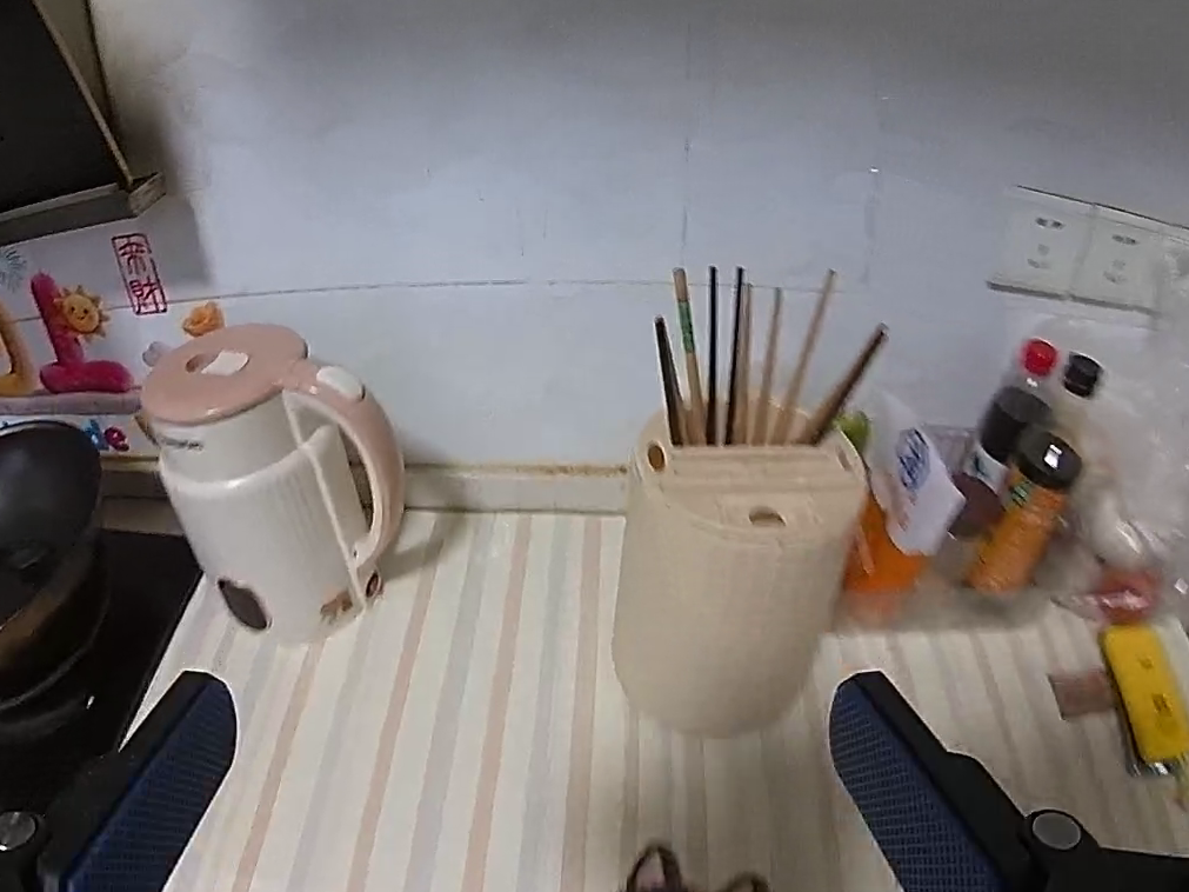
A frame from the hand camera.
> which of the cream utensil holder and the black stove does the camera see from farther away
My answer is the black stove.
> Planning a pinch grasp: is the cream utensil holder narrower than the 7 centimetres finger gap? (yes/no)
no
